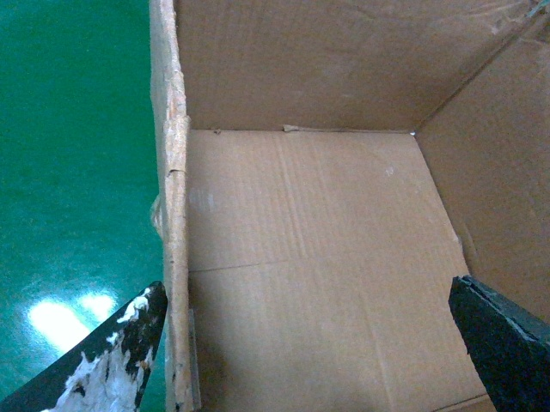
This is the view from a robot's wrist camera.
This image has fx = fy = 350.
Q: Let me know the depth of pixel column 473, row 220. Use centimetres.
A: Close to 36.4 cm.
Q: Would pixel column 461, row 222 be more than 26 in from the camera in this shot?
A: No.
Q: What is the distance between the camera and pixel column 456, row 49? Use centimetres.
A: 31.2 cm, roughly.
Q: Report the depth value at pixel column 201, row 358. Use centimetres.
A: It's roughly 26.3 cm from the lens.
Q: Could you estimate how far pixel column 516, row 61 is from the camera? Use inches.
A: Depth: 12.0 in.
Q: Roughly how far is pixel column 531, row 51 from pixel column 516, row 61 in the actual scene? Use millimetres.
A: roughly 13 mm
